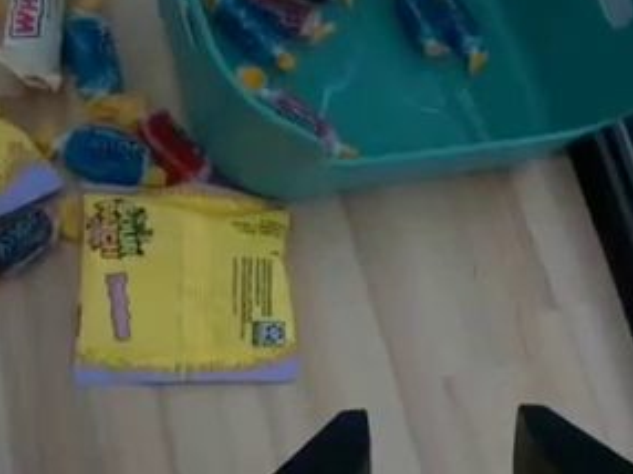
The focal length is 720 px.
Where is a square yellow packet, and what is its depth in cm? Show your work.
Location: (184, 291)
Endpoints: (81, 285), (287, 282)
Size in the image = √((287 − 81)² + (285 − 282)²) = 206 px
Actual size ≈ 7.5 cm
Depth = focal length × actual size ÷ size in the image = 720 × 7.5 ÷ 206 = 26.2 cm
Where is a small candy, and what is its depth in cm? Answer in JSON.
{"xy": [36, 54], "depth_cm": 26.8}
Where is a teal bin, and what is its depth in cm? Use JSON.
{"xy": [434, 122], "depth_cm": 34.0}
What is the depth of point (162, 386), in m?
0.263
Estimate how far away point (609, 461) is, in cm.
8.4
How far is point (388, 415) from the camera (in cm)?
29.3
